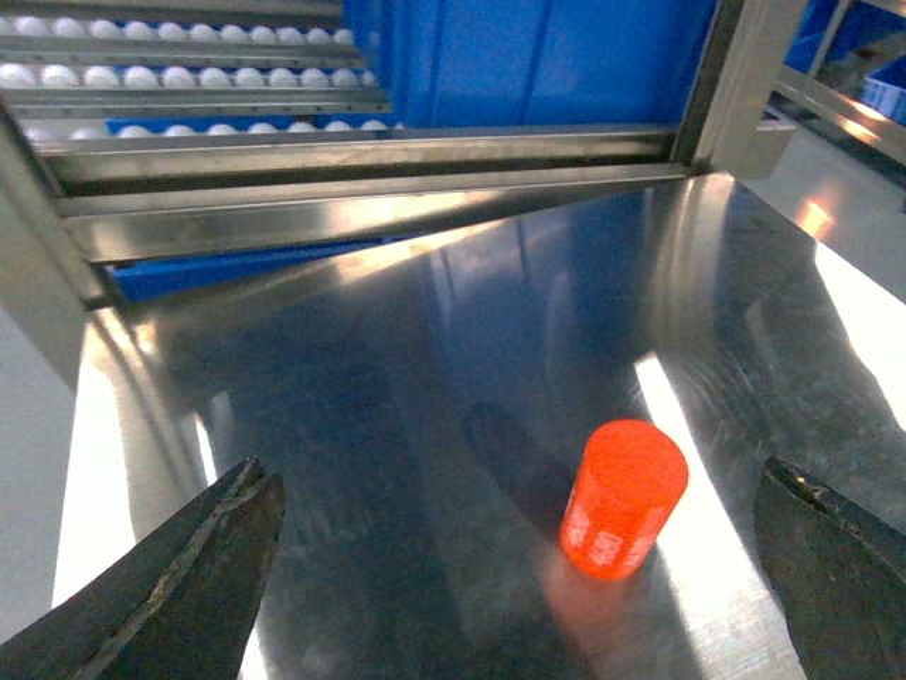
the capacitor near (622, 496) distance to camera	24.6 cm
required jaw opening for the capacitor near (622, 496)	4.4 cm
